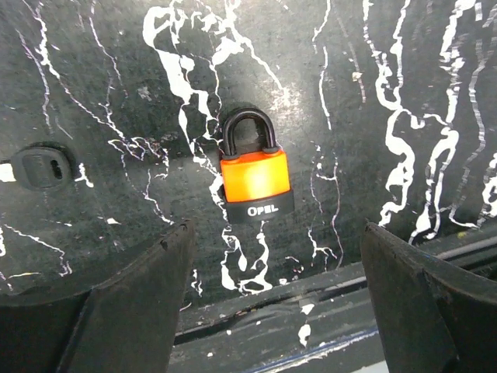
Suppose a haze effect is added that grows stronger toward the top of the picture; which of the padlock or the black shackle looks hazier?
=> the black shackle
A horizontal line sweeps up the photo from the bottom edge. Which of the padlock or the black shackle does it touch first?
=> the padlock
